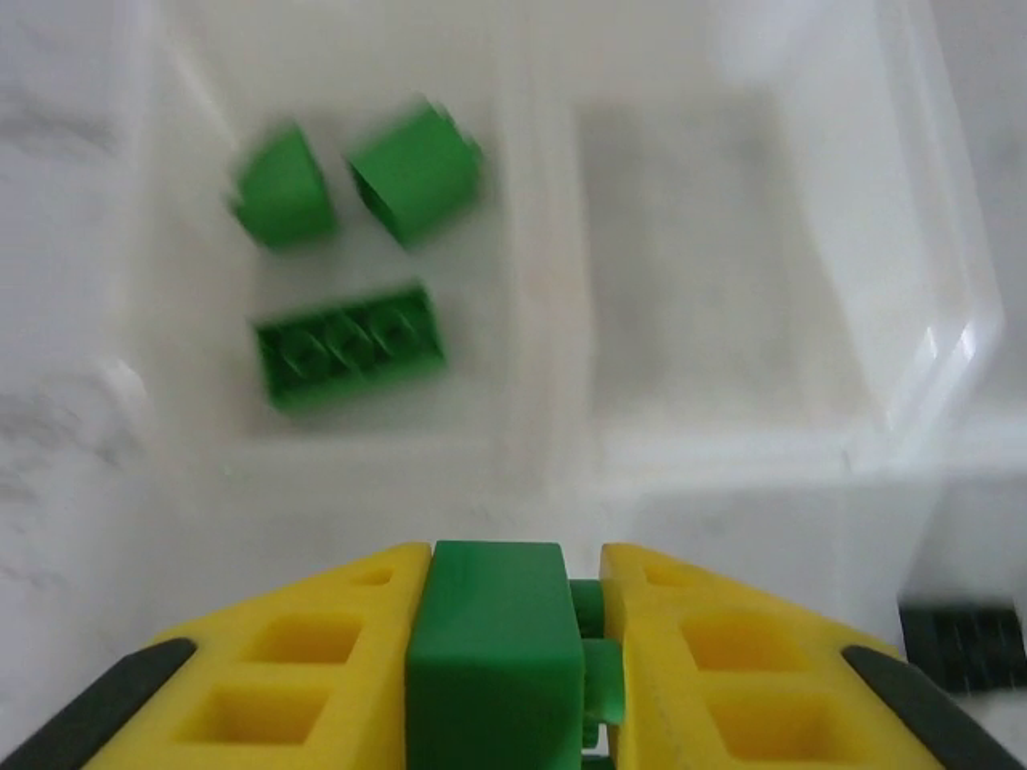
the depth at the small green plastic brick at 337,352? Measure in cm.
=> 22.4 centimeters.
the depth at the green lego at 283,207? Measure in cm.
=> 22.6 centimeters.
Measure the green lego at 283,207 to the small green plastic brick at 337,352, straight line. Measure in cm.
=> 5.6 centimeters.
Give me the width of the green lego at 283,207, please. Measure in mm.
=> 35 millimeters.
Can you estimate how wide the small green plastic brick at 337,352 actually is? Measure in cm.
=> 3.3 centimeters.
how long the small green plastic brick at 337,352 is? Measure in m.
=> 0.062 meters.
